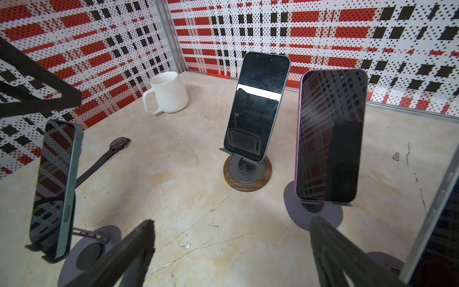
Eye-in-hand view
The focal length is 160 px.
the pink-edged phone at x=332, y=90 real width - 7.2 cm
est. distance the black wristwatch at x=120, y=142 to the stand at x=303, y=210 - 44.0 cm
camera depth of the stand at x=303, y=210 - 25.0 cm
